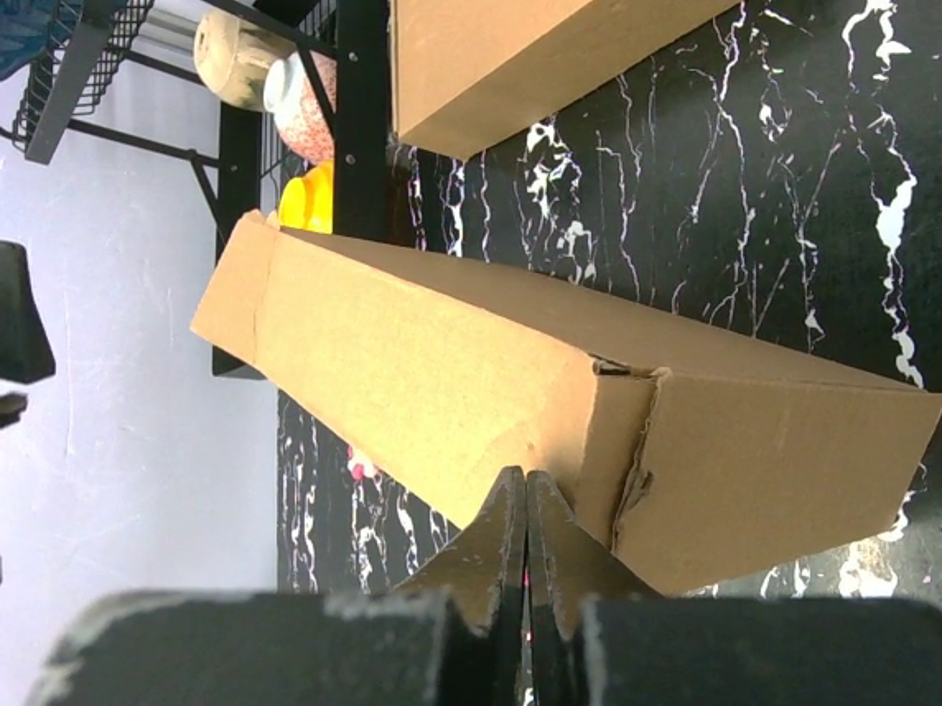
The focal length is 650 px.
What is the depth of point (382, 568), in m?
0.593
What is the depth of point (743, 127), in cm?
31.7
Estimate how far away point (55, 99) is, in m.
0.504
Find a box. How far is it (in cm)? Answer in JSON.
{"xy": [718, 455], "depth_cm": 16.4}
